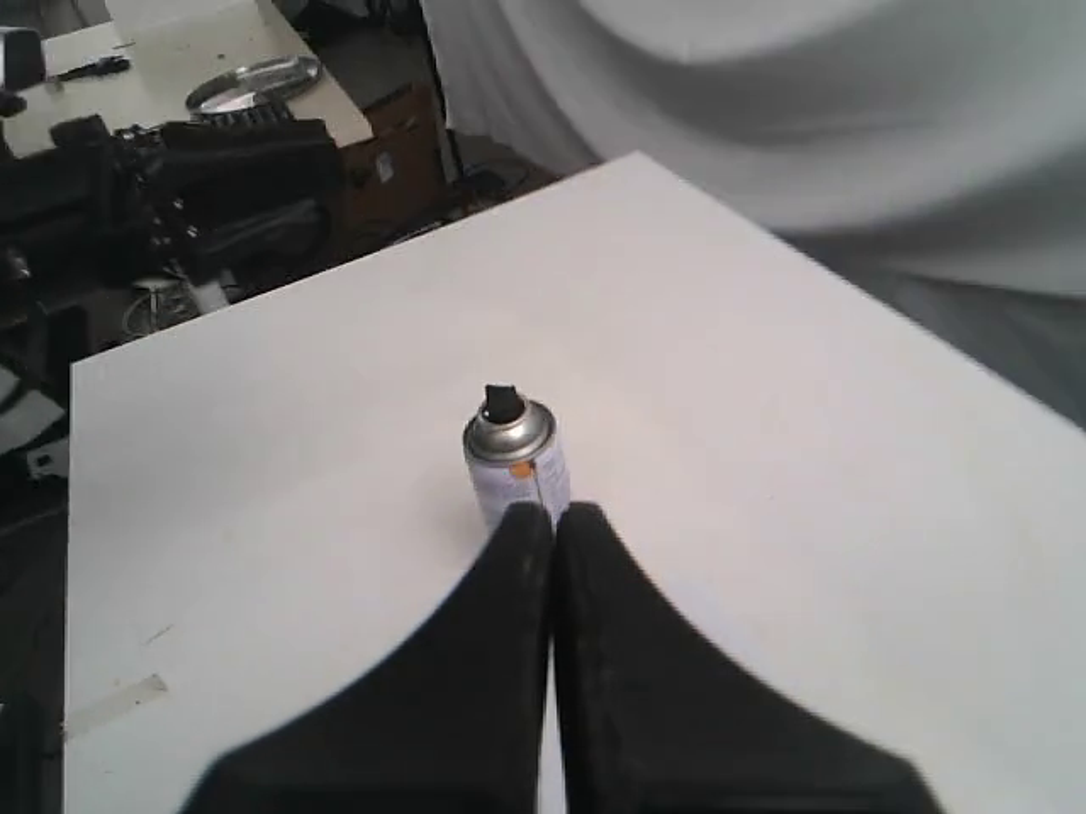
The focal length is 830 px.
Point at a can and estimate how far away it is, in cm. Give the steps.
Position in the image: (515, 457)
Opposite edges: (469, 467), (560, 446)
Size in pixels = √((560 − 469)² + (467 − 446)²) = 93 px
Physical size ≈ 5.7 cm
Depth = focal length × physical size ÷ size in pixels = 830 × 5.7 ÷ 93 = 50.9 cm
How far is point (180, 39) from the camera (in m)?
2.17
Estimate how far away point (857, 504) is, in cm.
59.4
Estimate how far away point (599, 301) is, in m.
0.85
